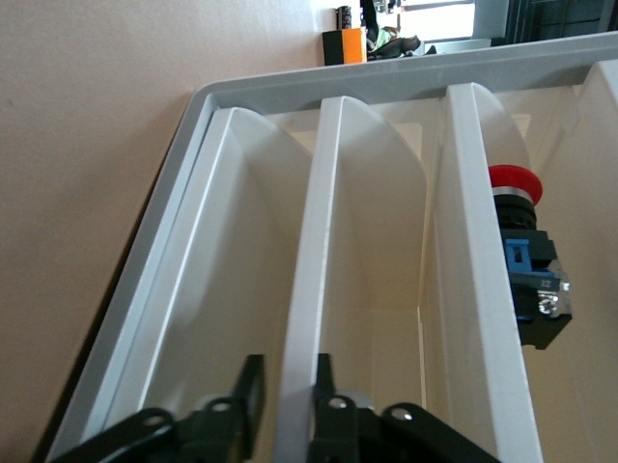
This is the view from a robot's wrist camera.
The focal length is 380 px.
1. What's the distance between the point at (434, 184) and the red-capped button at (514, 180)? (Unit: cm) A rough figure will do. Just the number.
7
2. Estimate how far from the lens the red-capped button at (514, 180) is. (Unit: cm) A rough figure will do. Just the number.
17
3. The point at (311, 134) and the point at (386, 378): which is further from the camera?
point at (386, 378)
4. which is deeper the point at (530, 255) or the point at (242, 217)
point at (242, 217)
